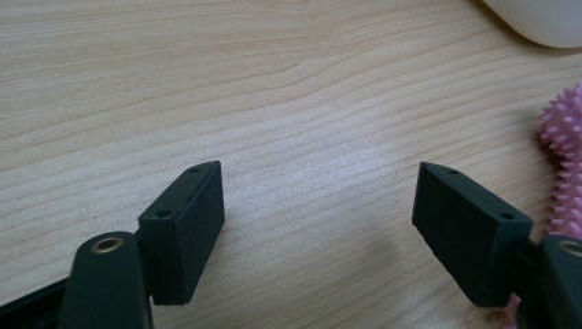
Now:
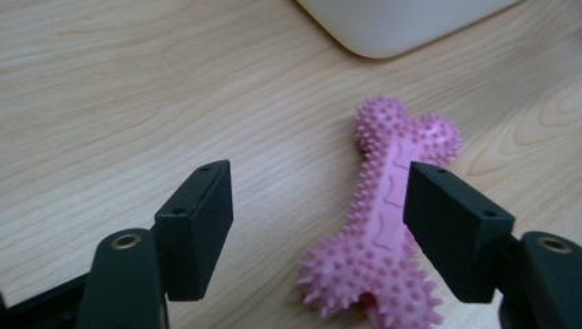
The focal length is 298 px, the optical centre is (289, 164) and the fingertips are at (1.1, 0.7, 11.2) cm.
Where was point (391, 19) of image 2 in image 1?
out of view
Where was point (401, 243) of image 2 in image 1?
out of view
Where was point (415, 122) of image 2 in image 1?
out of view
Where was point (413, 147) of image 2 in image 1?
out of view
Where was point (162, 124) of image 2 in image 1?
[305, 76]
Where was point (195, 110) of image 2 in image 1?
[341, 68]
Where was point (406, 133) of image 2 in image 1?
out of view
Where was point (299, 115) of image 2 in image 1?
[464, 96]
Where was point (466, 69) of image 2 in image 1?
out of view
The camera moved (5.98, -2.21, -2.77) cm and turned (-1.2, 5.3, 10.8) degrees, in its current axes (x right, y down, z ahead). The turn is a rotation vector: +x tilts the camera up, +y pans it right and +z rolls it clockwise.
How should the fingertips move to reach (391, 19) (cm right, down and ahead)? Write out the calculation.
Match in image 1: out of view, so can't triangulate
Estimated depth ≈ 17.9 cm
Right of the camera = (x - centre x) * depth / focal length = (391 - 289) * 17.9 / 298 = 6.1 cm
Down from the camera = (y - centre y) * depth / focal length = (19 - 164) * 17.9 / 298 = -8.7 cm
From the fingertips = (right, down, depth) - fingertips = (6.1, -8.7, 17.9) - (1.1, 0.7, 11.2) = (5.0, -9.4, 6.7) cm
Between the fingers? no
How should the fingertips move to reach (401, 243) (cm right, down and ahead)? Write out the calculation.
Match in image 1: out of view, so can't triangulate
Estimated depth ≈ 12.2 cm
Right of the camera = (x - centre x) * depth / focal length = (401 - 289) * 12.2 / 298 = 4.6 cm
Down from the camera = (y - centre y) * depth / focal length = (243 - 164) * 12.2 / 298 = 3.2 cm
From the fingertips = (right, down, depth) - fingertips = (4.6, 3.2, 12.2) - (1.1, 0.7, 11.2) = (3.5, 2.5, 1.0) cm
Between the fingers? no
